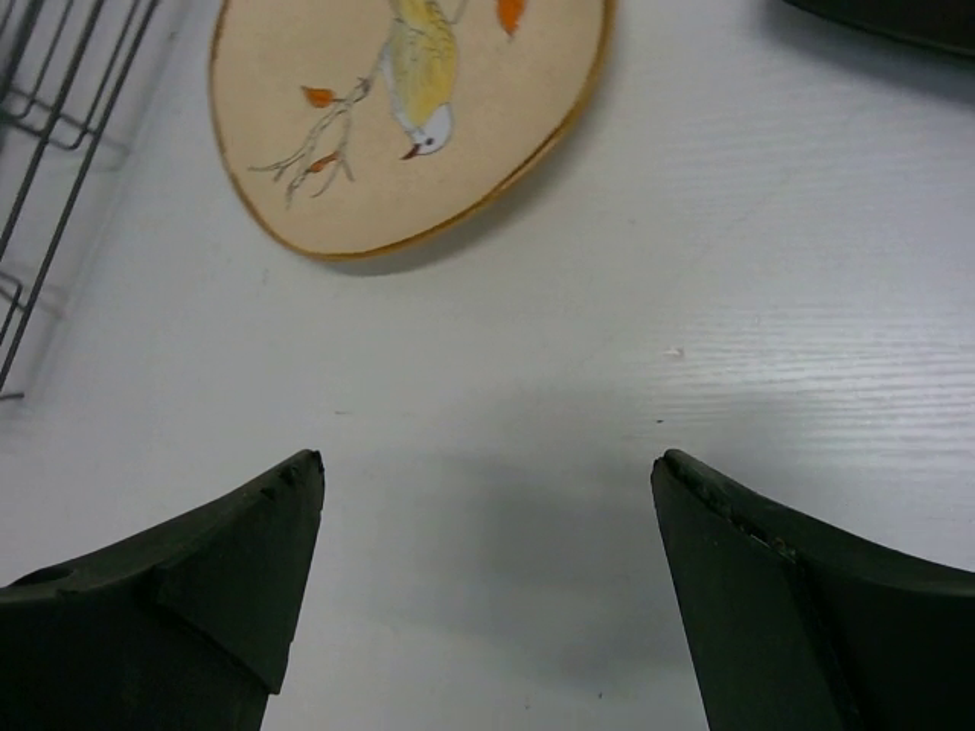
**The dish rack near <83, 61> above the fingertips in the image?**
Yes

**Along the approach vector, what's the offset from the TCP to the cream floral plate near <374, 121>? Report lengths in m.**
Approximately 0.182m

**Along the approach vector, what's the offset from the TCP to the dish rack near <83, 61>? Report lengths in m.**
Approximately 0.308m

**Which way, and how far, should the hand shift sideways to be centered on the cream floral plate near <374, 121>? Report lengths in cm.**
Left: 5.1cm

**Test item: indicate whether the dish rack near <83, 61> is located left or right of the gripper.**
Left

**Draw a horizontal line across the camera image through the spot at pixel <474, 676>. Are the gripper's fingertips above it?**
Yes

